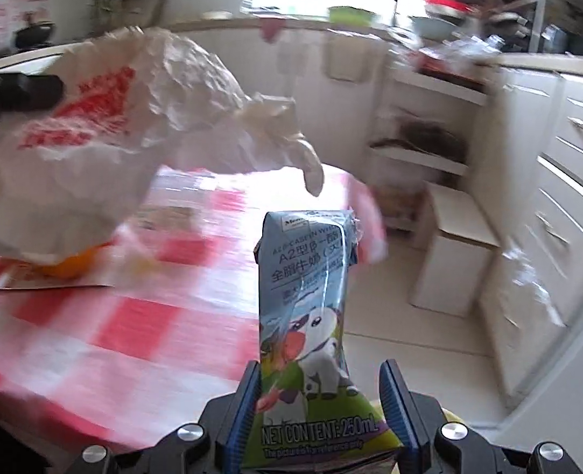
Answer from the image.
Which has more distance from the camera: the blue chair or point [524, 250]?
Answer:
no blue chair visible
